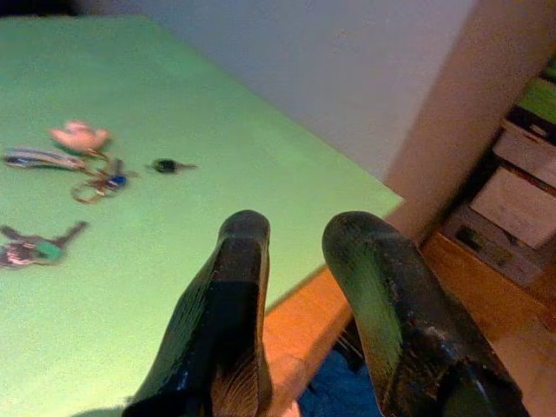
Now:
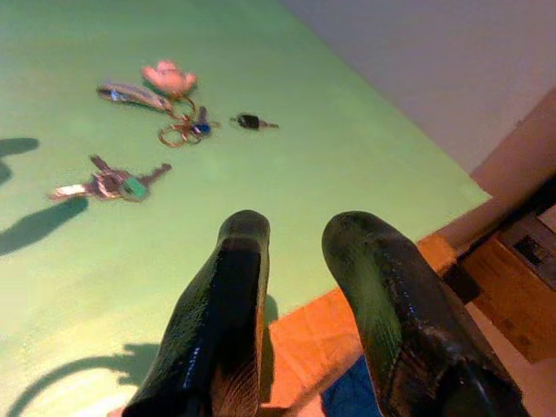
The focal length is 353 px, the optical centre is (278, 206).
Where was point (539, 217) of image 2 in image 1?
[470, 205]
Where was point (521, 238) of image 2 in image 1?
[459, 228]
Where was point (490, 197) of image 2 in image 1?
[403, 199]
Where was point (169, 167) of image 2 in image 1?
[85, 224]
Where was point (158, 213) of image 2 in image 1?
[76, 272]
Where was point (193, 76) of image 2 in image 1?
[104, 132]
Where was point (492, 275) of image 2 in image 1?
[442, 268]
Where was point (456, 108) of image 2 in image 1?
[359, 123]
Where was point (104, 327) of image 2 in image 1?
[19, 403]
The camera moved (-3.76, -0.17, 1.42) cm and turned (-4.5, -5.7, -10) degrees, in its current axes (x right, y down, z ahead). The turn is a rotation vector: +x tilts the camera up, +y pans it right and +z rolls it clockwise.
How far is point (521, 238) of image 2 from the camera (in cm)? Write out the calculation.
In image 1: (459, 228)
Lens distortion: small
Without the rotation = (459, 228) rotated by (4.5, 5.7, 10) degrees = (500, 237)
Disparity in x = 500 - 521 = -21 px
Pixels from centre = 500 - 278 = 222 px
Depth = (focal length × move right - pixels from centre × move ahead) / disparity = (353 × (-3.76) - 222 × 1.42) / (-21) = (-1327.28 - 315.24) / (-21) = -1642.52 / (-21) = 78.2 cm
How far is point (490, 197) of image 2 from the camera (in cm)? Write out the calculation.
In image 1: (403, 199)
Lens distortion: small
Without the rotation = (403, 199) rotated by (4.5, 5.7, 10) degrees = (446, 196)
Disparity in x = 446 - 490 = -44 px
Pixels from centre = 446 - 278 = 168 px
Depth = (focal length × move right - pixels from centre × move ahead) / disparity = (353 × (-3.76) - 168 × 1.42) / (-44) = (-1327.28 - 238.56) / (-44) = -1565.84 / (-44) = 35.6 cm
